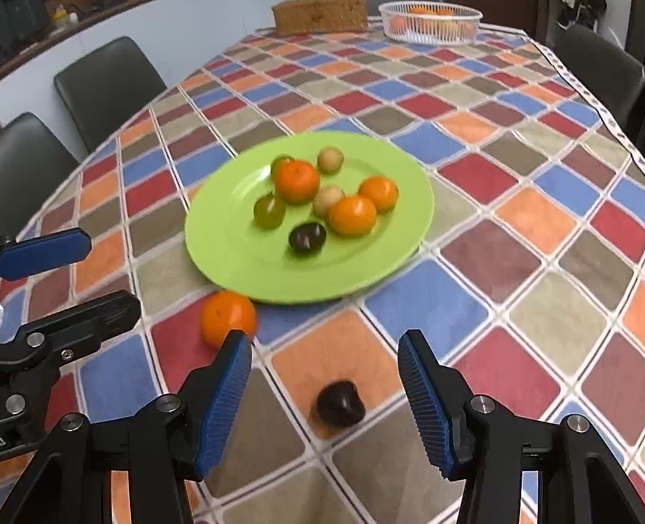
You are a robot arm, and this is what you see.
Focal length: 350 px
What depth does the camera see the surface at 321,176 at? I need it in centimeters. Around 33.9 cm.
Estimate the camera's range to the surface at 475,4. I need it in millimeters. Its depth is about 1646 mm.
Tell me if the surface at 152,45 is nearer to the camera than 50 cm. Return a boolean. False
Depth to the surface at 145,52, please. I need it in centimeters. Close to 105.7 cm.
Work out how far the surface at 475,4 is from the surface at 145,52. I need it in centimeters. Roughly 201.8 cm.
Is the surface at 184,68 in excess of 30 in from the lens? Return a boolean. True
